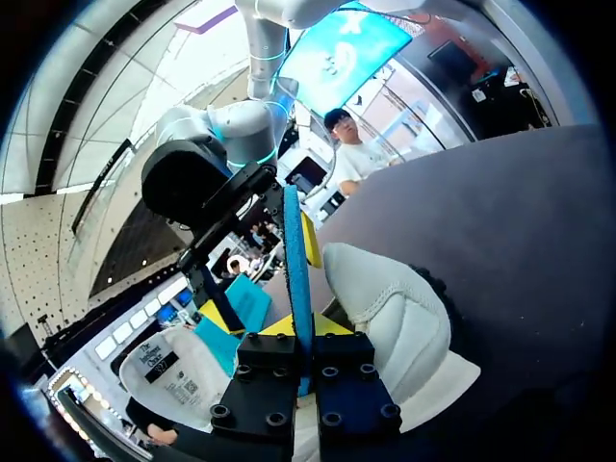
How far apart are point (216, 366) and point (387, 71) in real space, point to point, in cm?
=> 305.7 centimetres
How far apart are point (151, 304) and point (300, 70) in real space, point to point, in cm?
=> 729.5 centimetres
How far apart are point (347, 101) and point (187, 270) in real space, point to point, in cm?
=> 158.9 centimetres
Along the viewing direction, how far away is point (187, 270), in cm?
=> 17.5 centimetres
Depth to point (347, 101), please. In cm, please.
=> 128.3 centimetres
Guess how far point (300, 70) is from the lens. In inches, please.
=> 47.9 inches
